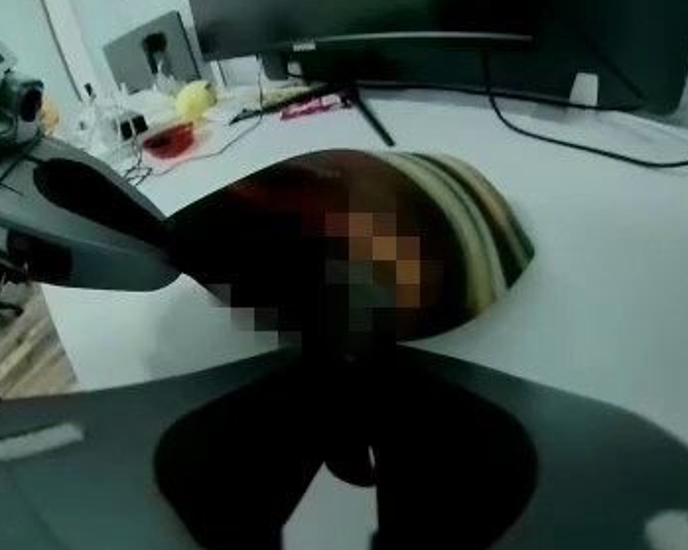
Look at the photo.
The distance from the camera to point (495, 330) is 0.166 metres.
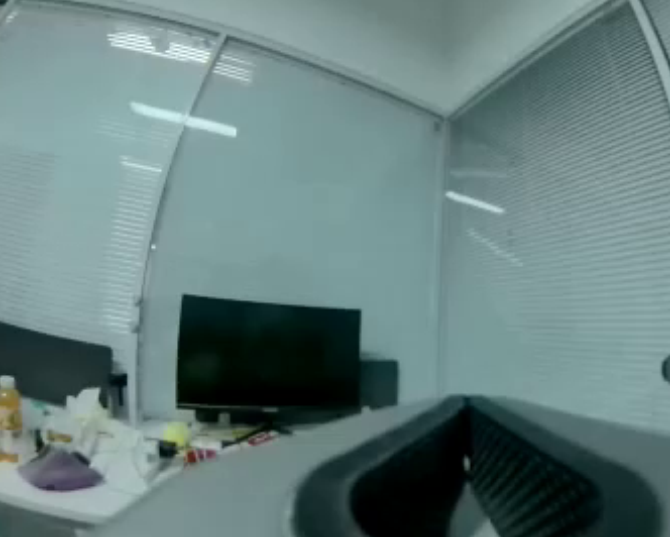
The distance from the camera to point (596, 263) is 0.647 metres.
